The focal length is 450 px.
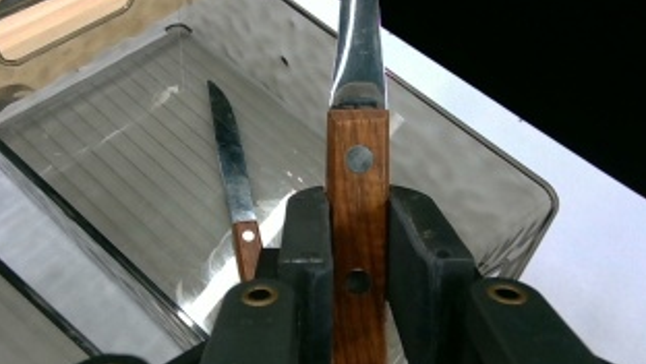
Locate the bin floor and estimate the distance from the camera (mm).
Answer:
(116,162), 255 mm

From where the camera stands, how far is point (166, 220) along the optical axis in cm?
24.2

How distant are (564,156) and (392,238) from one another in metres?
0.294

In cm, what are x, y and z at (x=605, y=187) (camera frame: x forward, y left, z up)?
(32.2, -20.2, -0.4)

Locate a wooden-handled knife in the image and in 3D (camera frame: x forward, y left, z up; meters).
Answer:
(232, 178), at (0.259, 0.052, 0.002)

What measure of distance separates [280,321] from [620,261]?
306mm

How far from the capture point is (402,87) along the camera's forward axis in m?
0.230

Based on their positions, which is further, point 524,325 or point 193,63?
point 193,63

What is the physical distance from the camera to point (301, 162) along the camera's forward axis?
28.0cm

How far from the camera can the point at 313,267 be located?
0.070 m

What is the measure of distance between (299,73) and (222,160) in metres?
0.070

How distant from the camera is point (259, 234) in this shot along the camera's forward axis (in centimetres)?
23.9

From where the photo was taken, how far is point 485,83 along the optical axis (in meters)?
0.504

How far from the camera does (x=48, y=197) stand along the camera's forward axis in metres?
0.160

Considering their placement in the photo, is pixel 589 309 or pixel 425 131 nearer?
pixel 425 131

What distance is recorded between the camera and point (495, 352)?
58 mm

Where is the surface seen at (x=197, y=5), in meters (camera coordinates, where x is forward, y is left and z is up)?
(0.301, 0.084, 0.119)

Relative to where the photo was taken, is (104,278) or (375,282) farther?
(104,278)

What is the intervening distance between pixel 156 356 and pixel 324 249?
168mm
